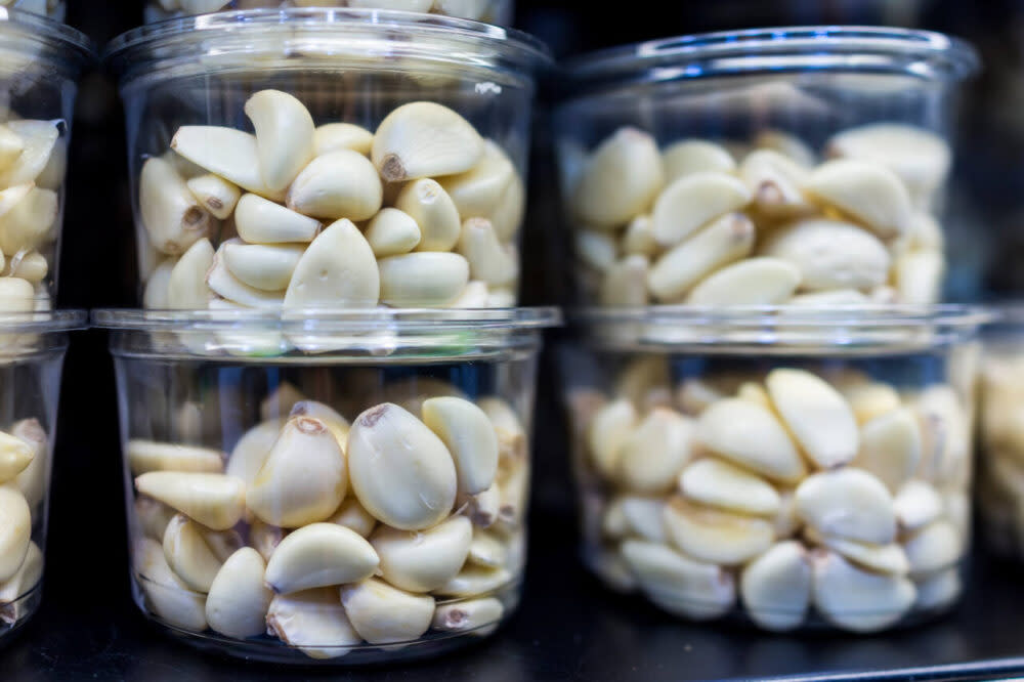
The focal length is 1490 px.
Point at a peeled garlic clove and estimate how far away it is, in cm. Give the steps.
Position in the image: (400, 468)
Edge pixels: (366, 411), (434, 524)
Apparent size = sqrt((434 - 366)^2 + (524 - 411)^2) = 132 px
Real size: about 3.2 cm
Distance from the camera = focal length * real size / apparent size = 1490 * 3.2 / 132 = 36.1 cm
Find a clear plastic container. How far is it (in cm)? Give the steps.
Position in the image: (327, 476)
Edge pixels: (126, 476), (527, 476)
Apparent size = 527 - 126 = 401 px
Real size: about 9.9 cm
Distance from the camera = focal length * real size / apparent size = 1490 * 9.9 / 401 = 36.8 cm
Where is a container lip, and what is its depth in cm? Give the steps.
Position in the image: (326, 320)
Edge pixels: (92, 320), (559, 320)
Apparent size = 559 - 92 = 467 px
Real size: about 11.6 cm
Distance from the camera = focal length * real size / apparent size = 1490 * 11.6 / 467 = 37.0 cm
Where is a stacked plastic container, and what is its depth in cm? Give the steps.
Position in the image: (769, 327)
Edge pixels: (749, 32), (790, 626)
Apparent size = sqrt((790 - 749)^2 + (626 - 32)^2) = 595 px
Real size: about 16.9 cm
Distance from the camera = focal length * real size / apparent size = 1490 * 16.9 / 595 = 42.3 cm
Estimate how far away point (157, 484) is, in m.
0.376
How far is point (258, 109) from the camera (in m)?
0.372
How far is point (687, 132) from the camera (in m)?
0.433
